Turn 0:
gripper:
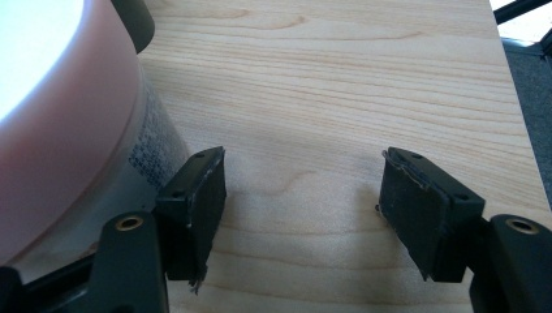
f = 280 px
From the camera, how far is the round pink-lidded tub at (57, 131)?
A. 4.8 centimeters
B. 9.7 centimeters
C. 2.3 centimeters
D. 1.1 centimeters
A. 4.8 centimeters
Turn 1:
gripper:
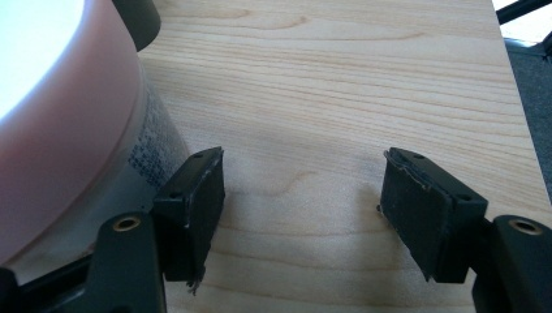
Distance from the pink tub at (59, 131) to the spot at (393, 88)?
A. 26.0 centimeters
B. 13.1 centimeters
B. 13.1 centimeters
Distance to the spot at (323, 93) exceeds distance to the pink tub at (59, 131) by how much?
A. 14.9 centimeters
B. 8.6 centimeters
B. 8.6 centimeters
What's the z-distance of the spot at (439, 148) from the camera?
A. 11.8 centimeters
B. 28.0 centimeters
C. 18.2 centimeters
A. 11.8 centimeters
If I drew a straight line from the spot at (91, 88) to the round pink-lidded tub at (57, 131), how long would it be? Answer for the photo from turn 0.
1.0 centimeters
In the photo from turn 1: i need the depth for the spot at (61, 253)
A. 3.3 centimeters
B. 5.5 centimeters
B. 5.5 centimeters
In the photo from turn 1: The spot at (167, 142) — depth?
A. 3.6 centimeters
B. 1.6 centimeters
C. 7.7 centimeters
C. 7.7 centimeters
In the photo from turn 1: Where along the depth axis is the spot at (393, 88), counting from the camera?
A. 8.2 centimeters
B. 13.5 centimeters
B. 13.5 centimeters
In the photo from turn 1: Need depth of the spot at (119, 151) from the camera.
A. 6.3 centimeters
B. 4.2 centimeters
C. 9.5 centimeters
A. 6.3 centimeters
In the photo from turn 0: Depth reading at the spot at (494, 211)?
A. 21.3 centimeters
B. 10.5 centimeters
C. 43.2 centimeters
B. 10.5 centimeters
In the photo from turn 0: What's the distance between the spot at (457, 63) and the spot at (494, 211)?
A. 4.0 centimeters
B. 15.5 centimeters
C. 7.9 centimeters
C. 7.9 centimeters
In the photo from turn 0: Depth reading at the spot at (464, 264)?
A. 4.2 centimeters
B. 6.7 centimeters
B. 6.7 centimeters
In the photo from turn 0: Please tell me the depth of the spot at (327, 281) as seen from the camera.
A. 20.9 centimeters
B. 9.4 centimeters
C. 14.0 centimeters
B. 9.4 centimeters
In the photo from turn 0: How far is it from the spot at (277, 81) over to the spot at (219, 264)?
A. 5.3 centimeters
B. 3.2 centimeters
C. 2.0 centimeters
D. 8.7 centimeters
D. 8.7 centimeters
